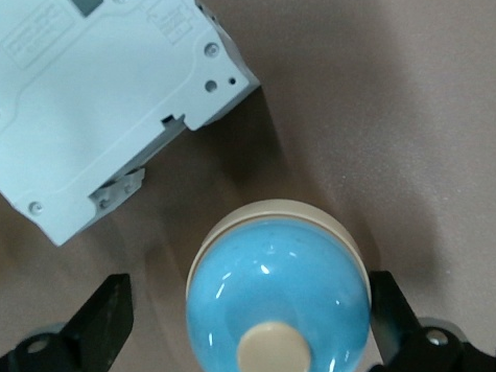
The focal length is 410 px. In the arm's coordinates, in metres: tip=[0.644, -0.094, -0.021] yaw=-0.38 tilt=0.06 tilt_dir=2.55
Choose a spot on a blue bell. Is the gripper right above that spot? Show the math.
Blue bell: pixel (277, 300)
Spot straight below the gripper: (250, 279)
Gap right in the picture ≈ 0.013 m
Gap up in the picture ≈ 0.018 m, ignoring height (the point only appears below the landing spot because of the viewpoint)
Picture right, in the arm's axes = (cos(yaw), sin(yaw)) = (cos(-0.38), sin(-0.38)) = (0.929, -0.371)
Picture up, in the arm's axes = (-sin(yaw), cos(yaw)) = (0.371, 0.929)
Move = gap right × picture right + gap up × picture up = 0.013 × (0.929, -0.371) + 0.018 × (0.371, 0.929) = (0.019, 0.012) m
Goal = tip + move = (0.644, -0.094) + (0.019, 0.012) = (0.663, -0.082) m
Length of the move = √(0.019² + 0.012²) = 0.022 m
Lined up (within 0.02 m)? 0.022 ≥ 0.02, so no
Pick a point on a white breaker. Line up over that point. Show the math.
White breaker: pixel (87, 79)
Spot straight below the gripper: (250, 279)
Gap right in the picture ≈ -0.037 m
Gap up in the picture ≈ 0.080 m
Picture right, in the arm's axes = (cos(yaw), sin(yaw)) = (cos(-0.38), sin(-0.38)) = (0.929, -0.371)
Picture up, in the arm's axes = (-sin(yaw), cos(yaw)) = (0.371, 0.929)
Move = gap right × picture right + gap up × picture up = -0.037 × (0.929, -0.371) + 0.080 × (0.371, 0.929) = (-0.005, 0.088) m
Goal = tip + move = (0.644, -0.094) + (-0.005, 0.088) = (0.639, -0.006) m
Length of the move = √((-0.005)² + 0.088²) = 0.088 m
Lined up already (within 0.02 m)? 0.088 ≥ 0.02, so no
